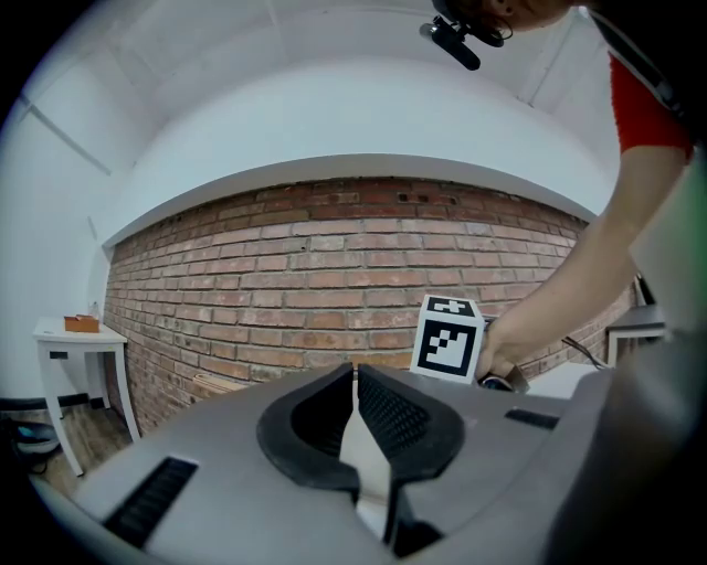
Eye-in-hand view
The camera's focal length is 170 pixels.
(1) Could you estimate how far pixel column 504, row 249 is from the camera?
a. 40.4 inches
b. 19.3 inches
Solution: b.
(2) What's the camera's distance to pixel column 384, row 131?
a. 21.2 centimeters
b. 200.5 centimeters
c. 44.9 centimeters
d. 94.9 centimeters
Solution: c.
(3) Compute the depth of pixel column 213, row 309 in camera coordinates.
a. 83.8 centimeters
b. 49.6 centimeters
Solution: b.
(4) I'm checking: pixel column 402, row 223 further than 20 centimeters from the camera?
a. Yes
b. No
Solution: a.
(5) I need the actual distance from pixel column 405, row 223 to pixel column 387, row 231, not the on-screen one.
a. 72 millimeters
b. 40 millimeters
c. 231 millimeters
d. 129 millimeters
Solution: a.
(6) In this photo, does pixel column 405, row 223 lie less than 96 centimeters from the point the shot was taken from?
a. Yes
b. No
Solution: a.
